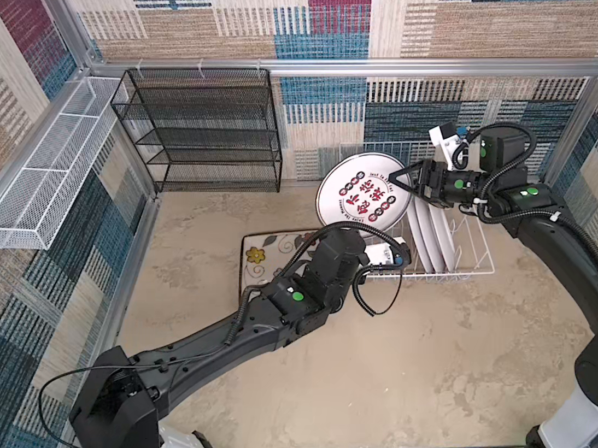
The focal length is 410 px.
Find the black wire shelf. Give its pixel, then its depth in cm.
(203, 130), 112.1 cm
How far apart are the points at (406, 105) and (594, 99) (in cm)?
46.2
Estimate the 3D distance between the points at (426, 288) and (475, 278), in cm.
12.4
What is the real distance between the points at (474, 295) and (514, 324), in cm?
10.5
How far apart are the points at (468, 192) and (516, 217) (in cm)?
11.0
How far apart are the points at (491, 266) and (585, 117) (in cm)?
50.9
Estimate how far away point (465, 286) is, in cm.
100.5
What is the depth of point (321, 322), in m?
0.589
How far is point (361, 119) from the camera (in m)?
1.113
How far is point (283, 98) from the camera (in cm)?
105.5
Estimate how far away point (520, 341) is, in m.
0.918
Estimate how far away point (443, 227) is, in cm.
93.0
